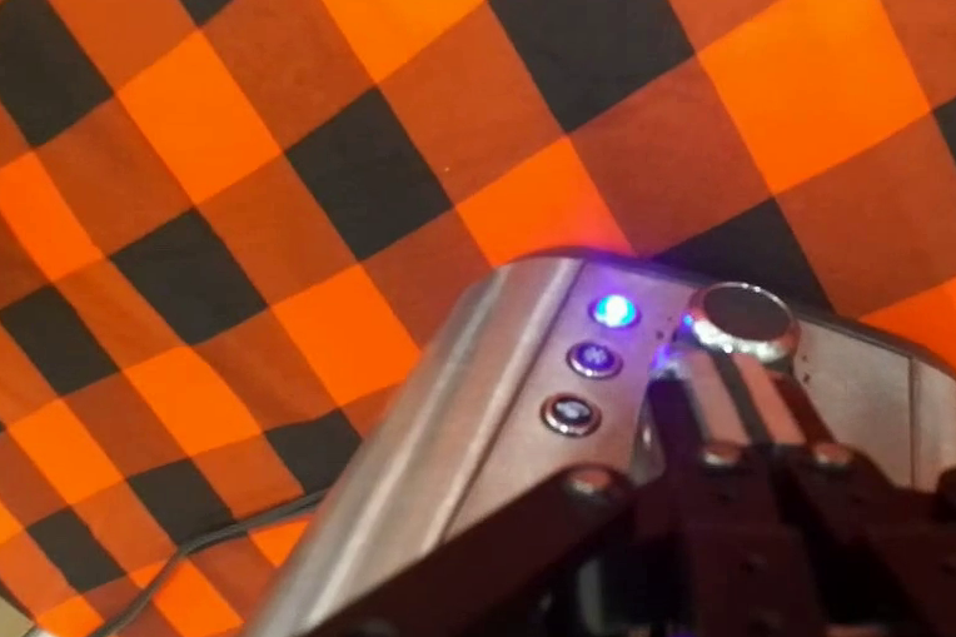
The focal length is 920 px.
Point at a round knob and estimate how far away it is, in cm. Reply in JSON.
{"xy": [738, 321], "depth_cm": 20.1}
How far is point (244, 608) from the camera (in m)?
0.382
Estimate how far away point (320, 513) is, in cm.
18.9
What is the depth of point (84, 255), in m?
0.315
